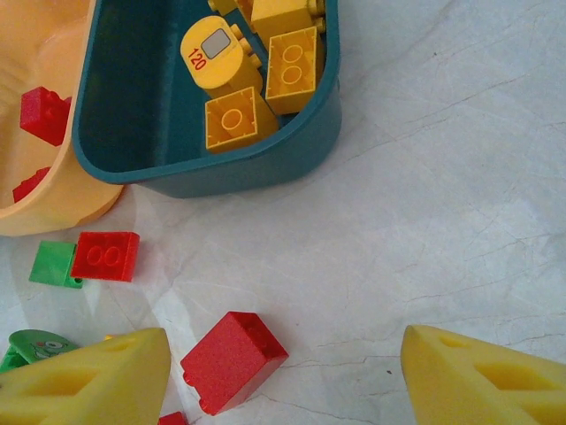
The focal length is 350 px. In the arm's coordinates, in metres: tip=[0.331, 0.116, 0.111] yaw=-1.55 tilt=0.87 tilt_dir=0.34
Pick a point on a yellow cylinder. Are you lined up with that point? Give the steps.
Yellow cylinder: pixel (214, 57)
Spot straight below the gripper: (350, 342)
Gap right in the image ≈ -0.067 m
Gap up in the image ≈ 0.174 m
Image right, in the arm's axes = (cos(yaw), sin(yaw)) = (cos(-1.55), sin(-1.55)) = (0.021, -1.000)
Image up, in the arm's axes = (-sin(yaw), cos(yaw)) = (1.000, 0.021)
Move = gap right × image right + gap up × image up = -0.067 × (0.021, -1.000) + 0.174 × (1.000, 0.021) = (0.173, 0.071) m
Goal = tip + move = (0.331, 0.116) + (0.173, 0.071) = (0.504, 0.187) m
Distance to move = √(0.173² + 0.071²) = 0.187 m
Lined up (within 0.02 m)? 0.187 ≥ 0.02, so no
